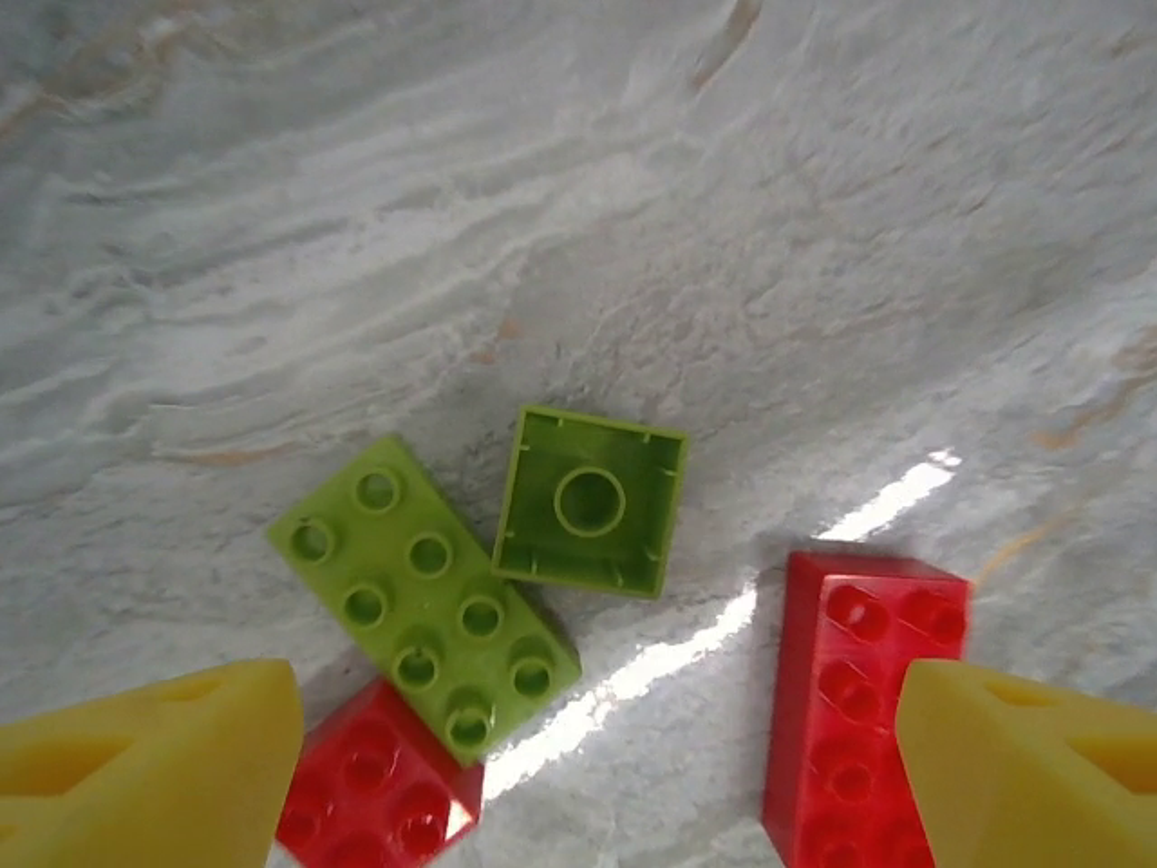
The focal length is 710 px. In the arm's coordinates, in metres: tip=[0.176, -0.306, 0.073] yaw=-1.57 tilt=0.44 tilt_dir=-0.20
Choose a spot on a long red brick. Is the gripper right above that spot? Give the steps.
Long red brick: at (857, 707)
Where the gripper would land: (571, 592)
Gap right in the picture: about 0.056 m
Gap up in the picture: about -0.020 m
Picture right, in the arm's axes = (cos(yaw), sin(yaw)) = (cos(-1.57), sin(-1.57)) = (0.001, -1.000)
Picture up, in the arm's axes = (-sin(yaw), cos(yaw)) = (1.000, 0.001)
Move = gap right * picture right + gap up * picture up = 0.056 * (0.001, -1.000) + (-0.020) * (1.000, 0.001) = (-0.020, -0.056) m
Goal = tip + move = (0.176, -0.306) + (-0.020, -0.056) = (0.156, -0.362) m
Distance to move = sqrt((-0.020)^2 + (-0.056)^2) = 0.059 m
Lined up (within 0.02 m)? 0.059 >= 0.02, so no
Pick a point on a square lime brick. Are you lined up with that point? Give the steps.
Square lime brick: at (590, 503)
Where the gripper would land: (571, 592)
Gap right in the picture: about 0.002 m
Gap up in the picture: about 0.021 m
Picture right, in the arm's axes = (cos(yaw), sin(yaw)) = (cos(-1.57), sin(-1.57)) = (0.001, -1.000)
Picture up, in the arm's axes = (-sin(yaw), cos(yaw)) = (1.000, 0.001)
Move = gap right * picture right + gap up * picture up = 0.002 * (0.001, -1.000) + 0.021 * (1.000, 0.001) = (0.021, -0.002) m
Goal = tip + move = (0.176, -0.306) + (0.021, -0.002) = (0.197, -0.308) m
Distance to move = sqrt(0.021^2 + (-0.002)^2) = 0.021 m
Lined up (within 0.02 m)? 0.021 >= 0.02, so no
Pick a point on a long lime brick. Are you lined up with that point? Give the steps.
Long lime brick: at (425, 615)
Where the gripper would land: (571, 592)
Gap right in the picture: about -0.030 m
Gap up in the picture: about -0.002 m
Picture right, in the arm's axes = (cos(yaw), sin(yaw)) = (cos(-1.57), sin(-1.57)) = (0.001, -1.000)
Picture up, in the arm's axes = (-sin(yaw), cos(yaw)) = (1.000, 0.001)
Move = gap right * picture right + gap up * picture up = -0.030 * (0.001, -1.000) + (-0.002) * (1.000, 0.001) = (-0.002, 0.030) m
Goal = tip + move = (0.176, -0.306) + (-0.002, 0.030) = (0.174, -0.276) m
Distance to move = sqrt((-0.002)^2 + 0.030^2) = 0.030 m
Lined up (within 0.02 m)? 0.030 >= 0.02, so no
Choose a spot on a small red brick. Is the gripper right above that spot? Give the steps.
Small red brick: at (378, 796)
Where the gripper would land: (571, 592)
Gap right in the picture: about -0.038 m
Gap up in the picture: about -0.035 m
Picture right, in the arm's axes = (cos(yaw), sin(yaw)) = (cos(-1.57), sin(-1.57)) = (0.001, -1.000)
Picture up, in the arm's axes = (-sin(yaw), cos(yaw)) = (1.000, 0.001)
Move = gap right * picture right + gap up * picture up = -0.038 * (0.001, -1.000) + (-0.035) * (1.000, 0.001) = (-0.035, 0.038) m
Goal = tip + move = (0.176, -0.306) + (-0.035, 0.038) = (0.141, -0.268) m
Distance to move = sqrt((-0.035)^2 + 0.038^2) = 0.052 m
Lined up (within 0.02 m)? 0.052 >= 0.02, so no
